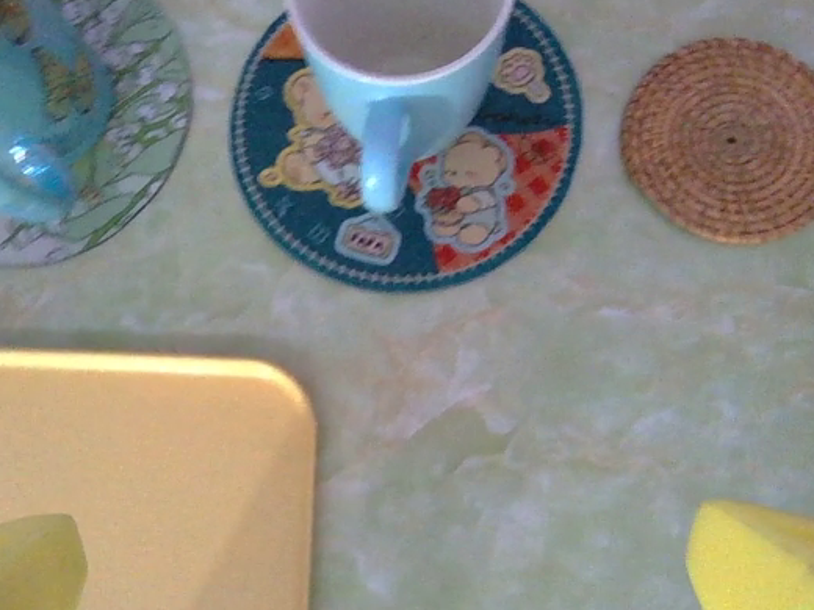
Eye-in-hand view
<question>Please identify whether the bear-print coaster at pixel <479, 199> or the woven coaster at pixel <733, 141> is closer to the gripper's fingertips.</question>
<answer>bear-print coaster</answer>
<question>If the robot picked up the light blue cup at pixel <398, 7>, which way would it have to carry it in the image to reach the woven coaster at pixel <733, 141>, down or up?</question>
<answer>down</answer>
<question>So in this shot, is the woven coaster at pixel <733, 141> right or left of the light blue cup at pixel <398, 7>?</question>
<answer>right</answer>
